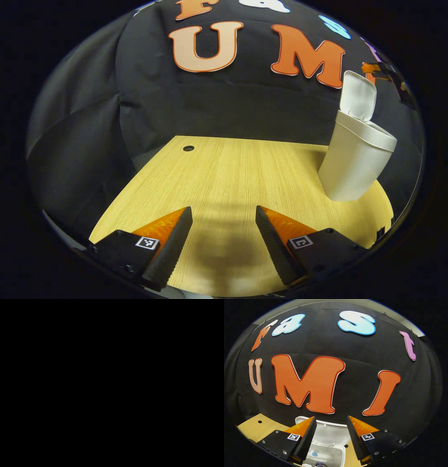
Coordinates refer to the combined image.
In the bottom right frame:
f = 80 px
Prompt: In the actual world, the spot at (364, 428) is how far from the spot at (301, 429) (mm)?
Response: Somewhere around 96 mm.

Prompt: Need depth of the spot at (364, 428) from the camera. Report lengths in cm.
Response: 8.8 cm.

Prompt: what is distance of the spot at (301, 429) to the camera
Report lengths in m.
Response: Close to 0.081 m.

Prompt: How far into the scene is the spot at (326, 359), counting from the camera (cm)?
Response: It's about 26.0 cm away.

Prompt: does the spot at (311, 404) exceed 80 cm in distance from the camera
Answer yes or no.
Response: no

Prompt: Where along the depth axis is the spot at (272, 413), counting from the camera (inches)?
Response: Around 15.2 in.

